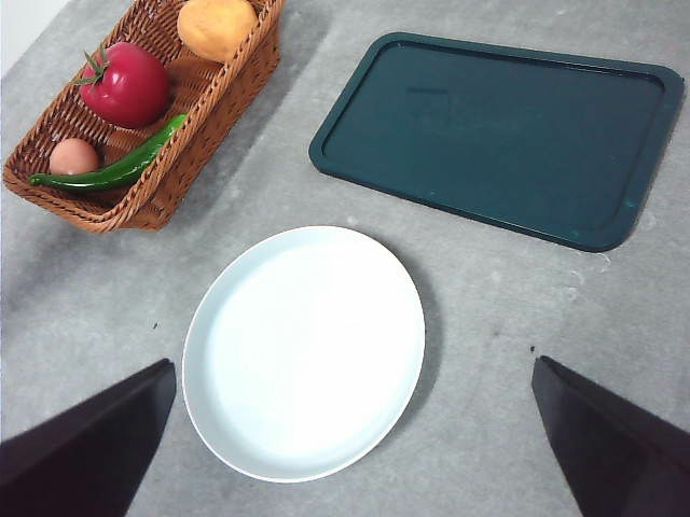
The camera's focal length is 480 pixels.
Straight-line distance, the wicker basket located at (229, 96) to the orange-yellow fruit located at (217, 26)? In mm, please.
69 mm
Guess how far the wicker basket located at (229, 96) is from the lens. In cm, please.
46.0 cm
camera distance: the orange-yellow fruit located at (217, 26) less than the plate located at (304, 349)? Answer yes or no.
no
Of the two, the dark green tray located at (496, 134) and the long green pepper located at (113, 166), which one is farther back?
the long green pepper
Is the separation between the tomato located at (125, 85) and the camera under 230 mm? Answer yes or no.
no
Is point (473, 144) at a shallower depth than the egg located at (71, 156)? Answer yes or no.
yes
